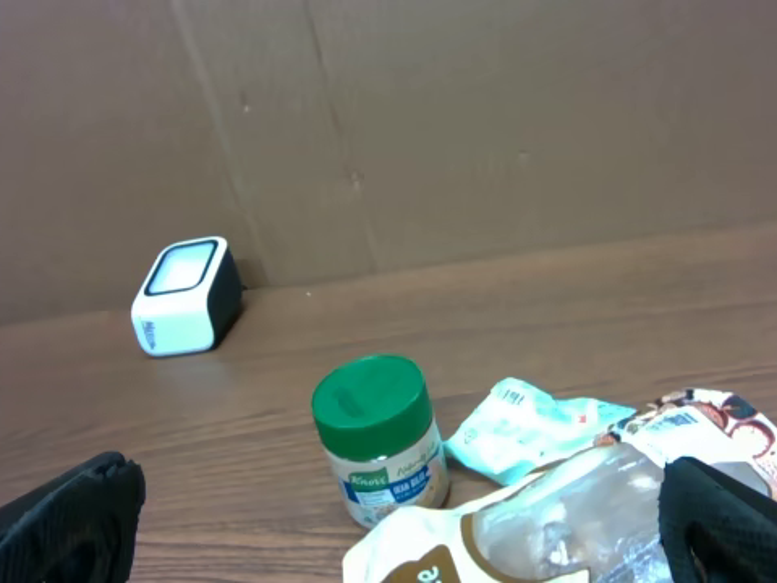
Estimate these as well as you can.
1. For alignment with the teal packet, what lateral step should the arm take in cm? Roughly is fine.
right by 8
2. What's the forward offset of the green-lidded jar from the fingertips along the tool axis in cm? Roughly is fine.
14
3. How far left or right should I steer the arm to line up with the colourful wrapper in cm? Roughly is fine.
right by 16
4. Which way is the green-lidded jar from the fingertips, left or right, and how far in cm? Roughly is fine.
left by 2
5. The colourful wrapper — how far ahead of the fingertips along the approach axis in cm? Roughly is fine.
12
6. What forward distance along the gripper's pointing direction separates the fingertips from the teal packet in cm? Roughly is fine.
19
